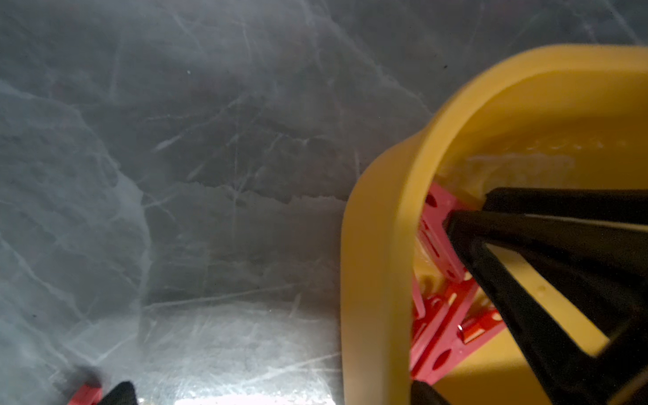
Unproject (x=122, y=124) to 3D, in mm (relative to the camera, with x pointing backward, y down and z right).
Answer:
(-110, -29, -81)

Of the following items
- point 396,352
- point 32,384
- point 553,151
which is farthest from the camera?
point 553,151

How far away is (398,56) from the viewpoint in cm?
14.9

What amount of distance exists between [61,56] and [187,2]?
5.2cm

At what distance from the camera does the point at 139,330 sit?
0.110 m

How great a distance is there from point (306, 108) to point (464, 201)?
8.6 centimetres

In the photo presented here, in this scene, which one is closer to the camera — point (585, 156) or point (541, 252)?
point (541, 252)

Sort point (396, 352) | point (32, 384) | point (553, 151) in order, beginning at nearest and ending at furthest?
point (396, 352)
point (32, 384)
point (553, 151)

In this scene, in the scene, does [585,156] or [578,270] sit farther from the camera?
[585,156]

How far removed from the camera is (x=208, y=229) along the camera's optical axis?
0.120 metres

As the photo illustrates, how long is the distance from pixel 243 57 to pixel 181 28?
2.7 centimetres

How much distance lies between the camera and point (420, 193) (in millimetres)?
79

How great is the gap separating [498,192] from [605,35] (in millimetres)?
110

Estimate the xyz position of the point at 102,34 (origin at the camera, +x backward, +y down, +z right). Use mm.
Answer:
(-109, -61, -86)

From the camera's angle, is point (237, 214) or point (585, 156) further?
point (585, 156)

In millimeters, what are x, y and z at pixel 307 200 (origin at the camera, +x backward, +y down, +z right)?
(-134, -1, -9)

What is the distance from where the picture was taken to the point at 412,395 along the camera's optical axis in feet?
0.312

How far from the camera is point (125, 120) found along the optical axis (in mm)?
111

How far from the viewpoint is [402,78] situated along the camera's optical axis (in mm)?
149

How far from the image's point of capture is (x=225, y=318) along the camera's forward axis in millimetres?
122

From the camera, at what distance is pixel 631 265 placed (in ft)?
0.314

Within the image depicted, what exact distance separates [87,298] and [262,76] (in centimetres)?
11.2

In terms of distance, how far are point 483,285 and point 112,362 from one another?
15.2cm
